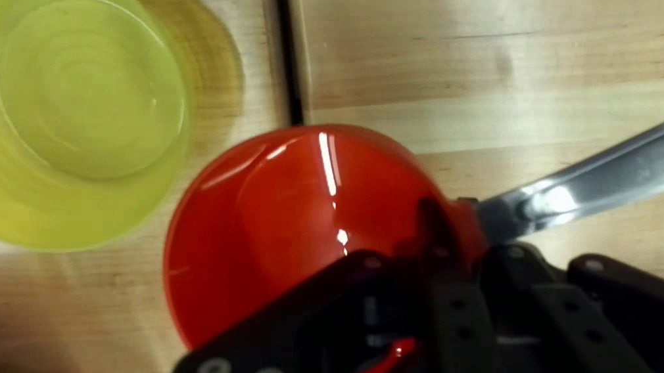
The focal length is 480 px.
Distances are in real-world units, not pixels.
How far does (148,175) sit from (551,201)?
0.179m

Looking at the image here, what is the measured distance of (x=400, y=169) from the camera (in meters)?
0.169

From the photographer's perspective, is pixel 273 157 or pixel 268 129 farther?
pixel 268 129

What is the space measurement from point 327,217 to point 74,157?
138mm

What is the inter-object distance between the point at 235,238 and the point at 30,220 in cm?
10.2

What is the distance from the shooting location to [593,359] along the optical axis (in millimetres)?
78

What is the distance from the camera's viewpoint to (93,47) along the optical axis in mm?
226

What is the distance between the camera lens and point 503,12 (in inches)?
8.38

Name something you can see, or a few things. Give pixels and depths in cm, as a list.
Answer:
- gray handle (629, 170): 13.8 cm
- crack (283, 32): 22.7 cm
- orange pot (293, 209): 18.4 cm

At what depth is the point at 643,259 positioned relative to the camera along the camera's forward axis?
246 millimetres

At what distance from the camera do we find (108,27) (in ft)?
0.731

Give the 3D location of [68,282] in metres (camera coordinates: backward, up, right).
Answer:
(-0.268, -0.051, -0.140)

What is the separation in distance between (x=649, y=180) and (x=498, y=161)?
9.8cm

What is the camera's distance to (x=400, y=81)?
0.224m

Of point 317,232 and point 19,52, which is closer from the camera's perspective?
point 317,232

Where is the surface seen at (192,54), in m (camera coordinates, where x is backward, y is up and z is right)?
(-0.227, 0.061, -0.064)

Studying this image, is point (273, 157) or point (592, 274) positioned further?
point (273, 157)

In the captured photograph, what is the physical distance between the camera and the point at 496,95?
0.224 meters
